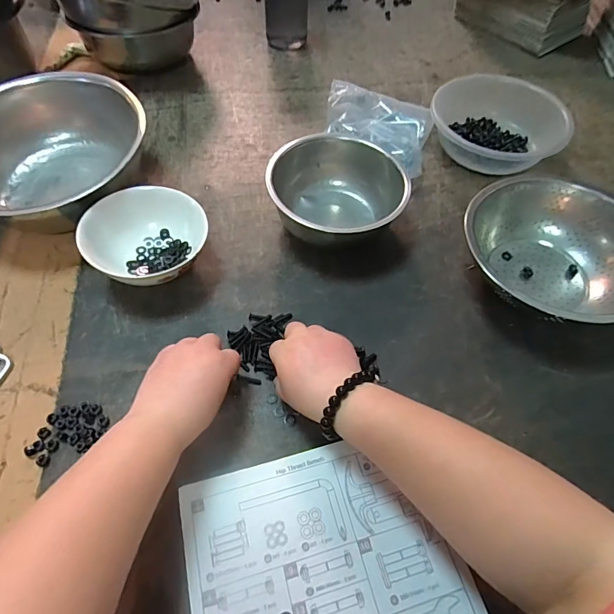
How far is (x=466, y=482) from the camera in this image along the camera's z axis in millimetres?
262

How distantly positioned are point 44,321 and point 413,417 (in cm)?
40.2

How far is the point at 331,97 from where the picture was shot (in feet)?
2.191

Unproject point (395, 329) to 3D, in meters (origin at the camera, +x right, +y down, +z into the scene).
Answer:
(0.100, 0.026, 0.463)

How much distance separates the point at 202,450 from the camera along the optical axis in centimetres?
37.7

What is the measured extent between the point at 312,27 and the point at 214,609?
3.217ft

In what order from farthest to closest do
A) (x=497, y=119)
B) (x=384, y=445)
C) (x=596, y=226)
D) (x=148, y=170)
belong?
(x=497, y=119), (x=148, y=170), (x=596, y=226), (x=384, y=445)

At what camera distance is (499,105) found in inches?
24.95

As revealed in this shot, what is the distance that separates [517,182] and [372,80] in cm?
39.2

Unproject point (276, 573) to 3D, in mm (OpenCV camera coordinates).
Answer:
(-23, 205, 315)

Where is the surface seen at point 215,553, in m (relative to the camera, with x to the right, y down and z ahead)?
(-0.072, 0.194, 0.321)

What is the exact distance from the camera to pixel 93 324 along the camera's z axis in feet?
1.478

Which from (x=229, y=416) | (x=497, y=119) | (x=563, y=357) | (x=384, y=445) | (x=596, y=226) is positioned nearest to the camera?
(x=384, y=445)

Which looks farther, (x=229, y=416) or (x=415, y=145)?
(x=415, y=145)

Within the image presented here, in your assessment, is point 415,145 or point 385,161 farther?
point 415,145

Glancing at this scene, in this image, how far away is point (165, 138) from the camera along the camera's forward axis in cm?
63.1

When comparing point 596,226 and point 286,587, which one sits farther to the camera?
point 596,226

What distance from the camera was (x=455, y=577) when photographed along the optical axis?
317 millimetres

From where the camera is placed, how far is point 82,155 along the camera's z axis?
1.967ft

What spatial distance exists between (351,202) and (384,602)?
0.453 m

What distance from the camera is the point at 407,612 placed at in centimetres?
30.5

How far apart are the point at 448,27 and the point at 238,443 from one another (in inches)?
36.70

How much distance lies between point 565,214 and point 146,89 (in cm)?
68.1
